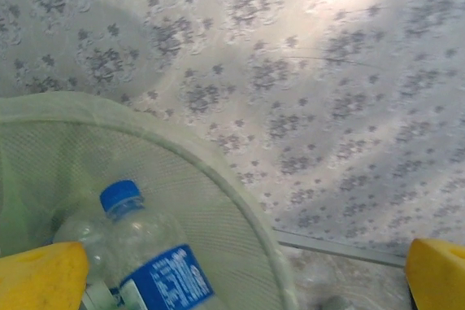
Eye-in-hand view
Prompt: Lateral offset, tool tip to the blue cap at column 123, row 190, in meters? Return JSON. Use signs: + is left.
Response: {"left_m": 0.094}

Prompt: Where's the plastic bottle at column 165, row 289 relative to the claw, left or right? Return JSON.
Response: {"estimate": "left"}

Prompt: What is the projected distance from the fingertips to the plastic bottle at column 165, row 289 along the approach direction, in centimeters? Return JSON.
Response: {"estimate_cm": 7.3}

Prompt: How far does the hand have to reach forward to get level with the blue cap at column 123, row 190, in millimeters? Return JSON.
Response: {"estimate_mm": 138}

